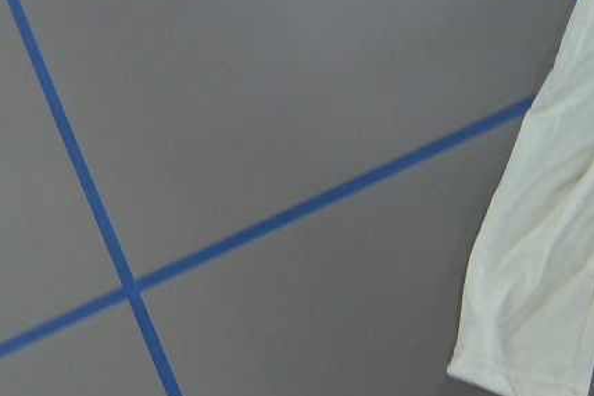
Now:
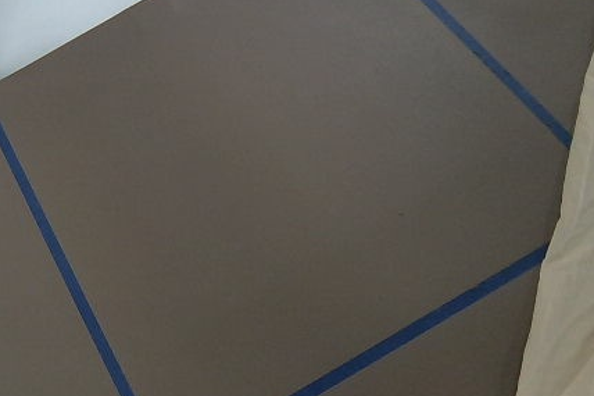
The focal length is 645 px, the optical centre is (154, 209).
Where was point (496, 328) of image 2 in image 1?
[469, 175]
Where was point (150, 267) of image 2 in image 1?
[133, 90]
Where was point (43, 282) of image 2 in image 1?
[22, 96]
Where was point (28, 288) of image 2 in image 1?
[7, 101]
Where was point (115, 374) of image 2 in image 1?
[89, 191]
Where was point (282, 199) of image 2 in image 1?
[275, 31]
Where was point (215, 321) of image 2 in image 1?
[193, 148]
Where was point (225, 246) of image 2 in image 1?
[211, 74]
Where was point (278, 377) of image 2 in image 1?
[249, 205]
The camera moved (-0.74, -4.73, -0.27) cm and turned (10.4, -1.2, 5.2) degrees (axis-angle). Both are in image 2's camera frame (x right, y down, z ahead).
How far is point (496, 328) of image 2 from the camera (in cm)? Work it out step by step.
Match in image 1: (469, 175)
Lens distortion: small
Without the rotation = (469, 175) rotated by (-10.4, 1.2, -5.2) degrees = (488, 263)
Parallax in y = 263 - 328 = -65 px
Pixels from centre = 263 - 209 = 54 px
Depth = (focal length · move down - pixels from centre · move ahead) / parallax = (645 · (-4.73) - 54 · (-0.27)) / (-65) = (-3050.85 - (-14.58)) / (-65) = -3036.27 / (-65) = 46.7 cm
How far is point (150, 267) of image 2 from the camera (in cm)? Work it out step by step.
Match in image 1: (133, 90)
Lens distortion: small
Without the rotation = (133, 90) rotated by (-10.4, 1.2, -5.2) degrees = (142, 210)
Parallax in y = 210 - 267 = -57 px
Pixels from centre = 210 - 209 = 1 px
Depth = (focal length · move down - pixels from centre · move ahead) / parallax = (645 · (-4.73) - 1 · (-0.27)) / (-57) = (-3050.85 - (-0.27)) / (-57) = -3050.58 / (-57) = 53.5 cm
